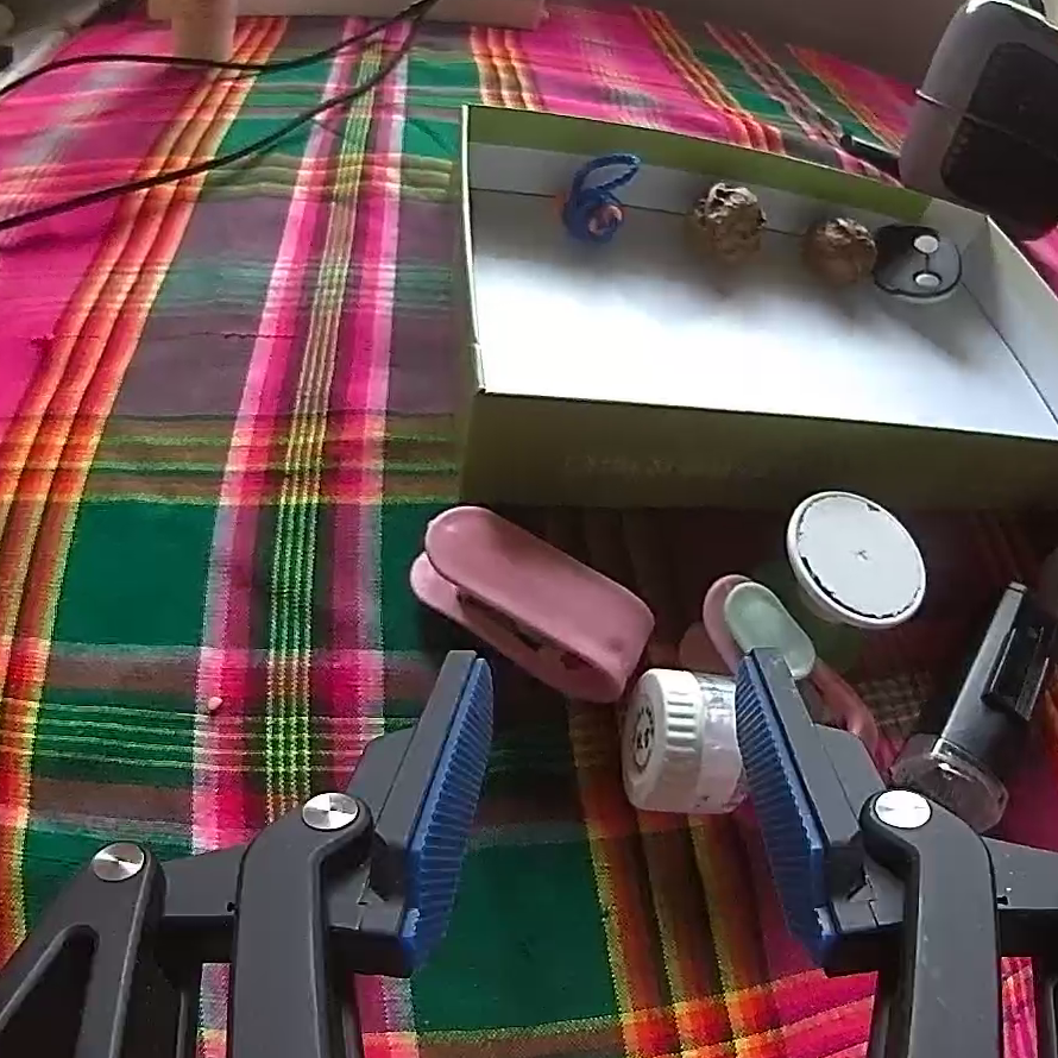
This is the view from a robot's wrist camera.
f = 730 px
Input: In image terms, which way, right or left, should the gripper shift to go from the white-lidded jar over to the small white bottle at (682, 742)?
Options: left | right
Output: left
Input: In standard image coordinates, is the x value of the white-lidded jar greater than half the image width?
Options: no | yes
Output: yes
Input: If the camera had to face the black tube squarely, which way would it rotate, right or left?
Options: right | left
Output: right
Input: If the small white bottle at (682, 742) were pulled directly toward the grey fan heater, would it move to the left or right in the image?
Options: left | right
Output: right
Input: Stretching a string straight from the camera to each, which of the grey fan heater or the black tube needs more string?
Options: the grey fan heater | the black tube
Output: the grey fan heater
